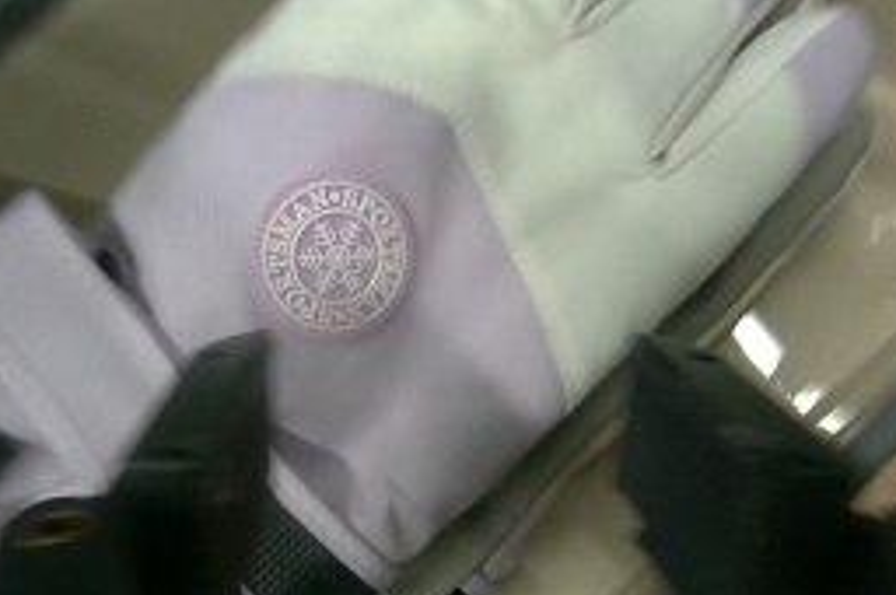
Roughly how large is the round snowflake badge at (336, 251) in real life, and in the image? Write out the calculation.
Physical size ≈ 2.6 cm
Edges: (336, 180), (336, 334)
Size in pixels = 334 − 180 = 154 px
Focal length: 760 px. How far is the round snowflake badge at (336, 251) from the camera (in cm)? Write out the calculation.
Distance from the camera = focal length × physical size / size in pixels = 760 × 2.6 / 154 = 12.8 cm
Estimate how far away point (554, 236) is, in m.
0.129
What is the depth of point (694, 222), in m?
0.127
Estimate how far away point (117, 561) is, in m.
0.063
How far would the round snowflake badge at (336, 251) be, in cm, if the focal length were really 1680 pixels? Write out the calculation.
Distance from the camera = focal length × physical size / size in pixels = 1680 × 2.6 / 154 = 28.4 cm
